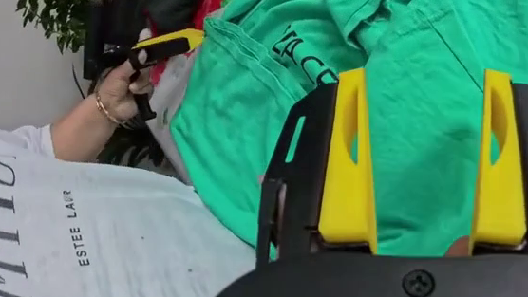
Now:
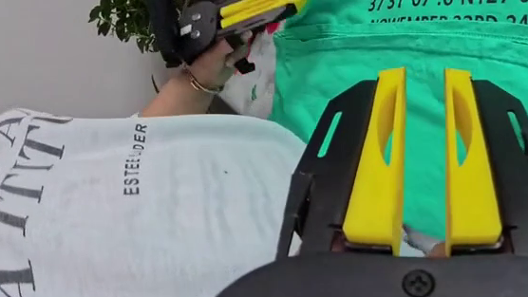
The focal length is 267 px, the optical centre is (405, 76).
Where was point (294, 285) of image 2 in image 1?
on the gripper
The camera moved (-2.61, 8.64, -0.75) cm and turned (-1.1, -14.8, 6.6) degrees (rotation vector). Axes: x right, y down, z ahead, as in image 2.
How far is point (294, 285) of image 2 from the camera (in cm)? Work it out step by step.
Same point in image 1: it moves with the camera, so can't triangulate
Depth by eye ≈ 4.2 cm
